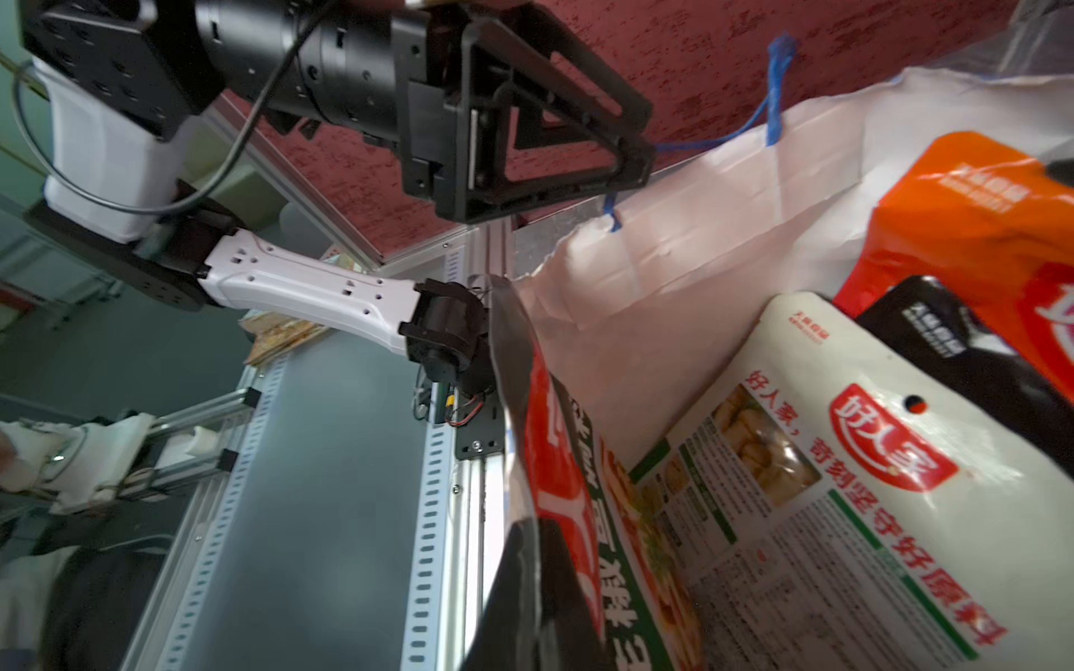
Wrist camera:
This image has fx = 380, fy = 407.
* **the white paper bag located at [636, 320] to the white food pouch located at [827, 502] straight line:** 14 cm
